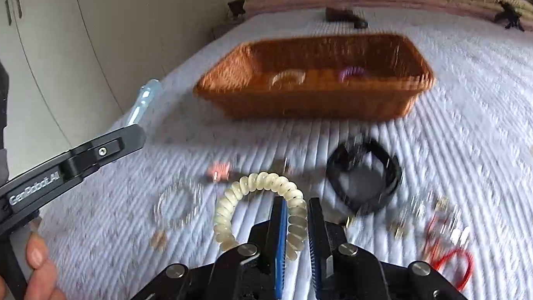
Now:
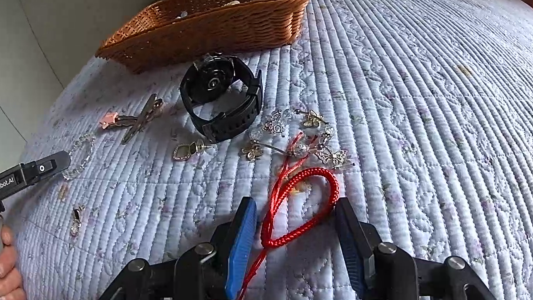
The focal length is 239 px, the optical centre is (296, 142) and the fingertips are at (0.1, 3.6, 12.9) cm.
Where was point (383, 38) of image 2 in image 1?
[475, 118]
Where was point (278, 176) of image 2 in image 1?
[423, 254]
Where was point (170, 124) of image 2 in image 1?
[306, 191]
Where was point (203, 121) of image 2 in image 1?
[352, 199]
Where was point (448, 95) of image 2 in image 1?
[526, 179]
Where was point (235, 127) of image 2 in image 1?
[380, 205]
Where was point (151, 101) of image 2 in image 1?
[279, 163]
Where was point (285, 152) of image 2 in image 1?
[425, 232]
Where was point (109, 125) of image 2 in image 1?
[221, 177]
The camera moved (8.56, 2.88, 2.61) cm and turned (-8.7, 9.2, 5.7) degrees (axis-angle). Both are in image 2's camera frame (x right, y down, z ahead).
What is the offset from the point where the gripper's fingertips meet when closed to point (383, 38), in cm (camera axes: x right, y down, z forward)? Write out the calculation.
In image 1: (475, 118)
Lens distortion: too large to triangulate
Depth ≈ 24.5 cm
Right of the camera ≈ 10.2 cm
Down from the camera ≈ -12.2 cm
Offset = (right, down, depth) - fingertips = (10.2, -12.2, 24.5) - (0.1, 3.6, 12.9) = (10.1, -15.8, 11.6) cm
Between the fingers? no
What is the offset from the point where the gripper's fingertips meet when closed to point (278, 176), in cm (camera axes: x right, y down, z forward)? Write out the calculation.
In image 1: (423, 254)
Lens distortion: too large to triangulate
Depth ≈ 14.1 cm
Right of the camera = (x - centre x) · depth / focal length = (278 - 296) · 14.1 / 239 = -1.1 cm
Down from the camera = (y - centre y) · depth / focal length = (176 - 142) · 14.1 / 239 = 2.0 cm
Offset = (right, down, depth) - fingertips = (-1.1, 2.0, 14.1) - (0.1, 3.6, 12.9) = (-1.2, -1.6, 1.2) cm
Between the fingers? no
